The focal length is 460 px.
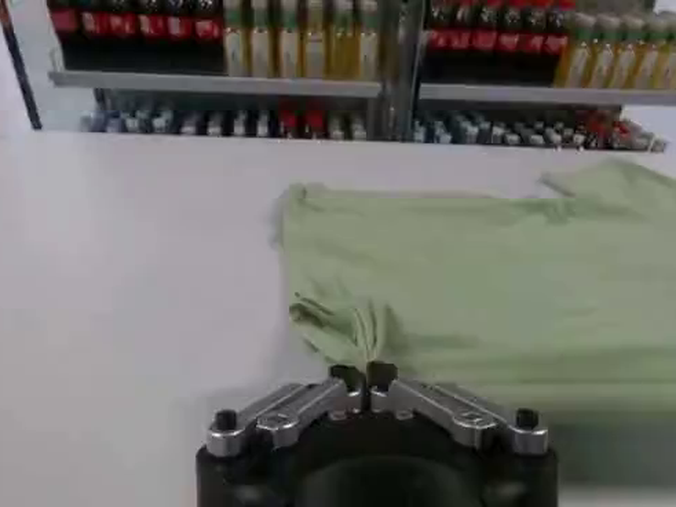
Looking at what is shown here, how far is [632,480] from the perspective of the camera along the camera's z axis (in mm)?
238

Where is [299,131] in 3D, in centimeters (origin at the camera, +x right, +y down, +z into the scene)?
(-11.6, -36.7, 137.4)

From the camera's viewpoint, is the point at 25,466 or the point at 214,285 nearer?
the point at 25,466

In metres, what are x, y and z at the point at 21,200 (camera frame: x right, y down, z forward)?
(-0.319, -0.053, 0.452)

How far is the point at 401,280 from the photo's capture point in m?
0.37

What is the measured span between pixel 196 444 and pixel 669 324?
0.35m

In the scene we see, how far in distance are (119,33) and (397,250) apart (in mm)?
1139

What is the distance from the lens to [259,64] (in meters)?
1.25

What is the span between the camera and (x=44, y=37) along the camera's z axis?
1.61 m

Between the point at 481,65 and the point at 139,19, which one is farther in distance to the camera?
the point at 481,65

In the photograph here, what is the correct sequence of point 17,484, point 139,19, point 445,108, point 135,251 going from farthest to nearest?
point 445,108 → point 139,19 → point 135,251 → point 17,484

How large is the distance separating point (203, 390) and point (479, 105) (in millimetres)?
1554

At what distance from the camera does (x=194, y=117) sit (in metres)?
1.41

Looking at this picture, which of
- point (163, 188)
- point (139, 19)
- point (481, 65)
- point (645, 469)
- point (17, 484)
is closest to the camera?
point (17, 484)

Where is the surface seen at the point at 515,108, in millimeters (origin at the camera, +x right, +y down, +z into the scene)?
(627, -512, 1608)

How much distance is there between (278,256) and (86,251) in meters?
0.17

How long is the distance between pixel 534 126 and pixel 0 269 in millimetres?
1577

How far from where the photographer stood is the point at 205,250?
40.1 cm

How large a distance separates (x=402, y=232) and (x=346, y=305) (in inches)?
5.30

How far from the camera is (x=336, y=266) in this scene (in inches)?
15.02

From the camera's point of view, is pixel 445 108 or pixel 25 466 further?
pixel 445 108

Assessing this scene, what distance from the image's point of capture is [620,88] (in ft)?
4.55

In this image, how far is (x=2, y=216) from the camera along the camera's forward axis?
425 mm
